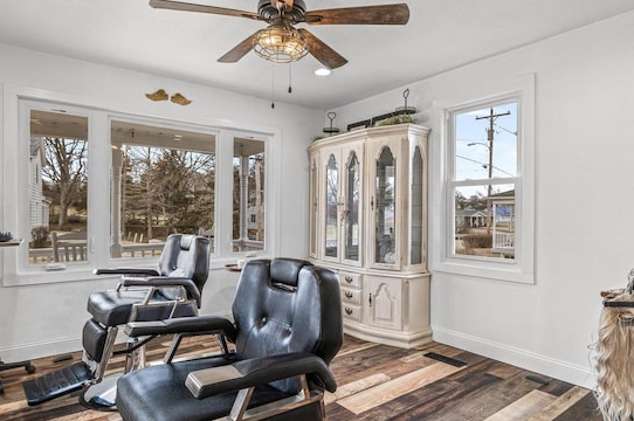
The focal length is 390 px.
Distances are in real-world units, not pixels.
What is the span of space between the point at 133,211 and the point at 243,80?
1632 mm

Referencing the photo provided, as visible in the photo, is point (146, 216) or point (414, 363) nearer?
point (414, 363)

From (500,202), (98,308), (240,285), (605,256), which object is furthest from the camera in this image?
(500,202)

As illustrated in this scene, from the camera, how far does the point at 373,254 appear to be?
12.5 feet

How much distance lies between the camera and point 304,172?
4.69 meters

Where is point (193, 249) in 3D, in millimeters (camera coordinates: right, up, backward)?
(-897, -286, -2782)

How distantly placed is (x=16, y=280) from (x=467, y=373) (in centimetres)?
357

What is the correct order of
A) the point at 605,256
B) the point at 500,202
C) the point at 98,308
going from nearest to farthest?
the point at 98,308 → the point at 605,256 → the point at 500,202

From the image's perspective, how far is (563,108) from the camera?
9.61 ft

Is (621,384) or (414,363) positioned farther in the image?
(414,363)

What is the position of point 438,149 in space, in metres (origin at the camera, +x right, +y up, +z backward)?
(1.12, 0.57, -3.74)

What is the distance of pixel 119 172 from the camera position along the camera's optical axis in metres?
3.57

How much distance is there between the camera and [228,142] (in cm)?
418

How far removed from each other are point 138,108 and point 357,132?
2.08m

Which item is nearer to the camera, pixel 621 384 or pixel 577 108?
pixel 621 384

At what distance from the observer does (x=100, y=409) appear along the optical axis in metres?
2.16

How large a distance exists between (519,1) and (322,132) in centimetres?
269

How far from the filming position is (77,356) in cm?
311

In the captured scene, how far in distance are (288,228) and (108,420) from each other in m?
2.72

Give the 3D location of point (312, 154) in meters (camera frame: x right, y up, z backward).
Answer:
(-0.05, 0.64, -4.60)

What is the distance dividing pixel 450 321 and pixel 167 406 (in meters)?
2.93

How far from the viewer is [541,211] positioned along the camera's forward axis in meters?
3.03

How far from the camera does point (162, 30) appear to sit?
109 inches
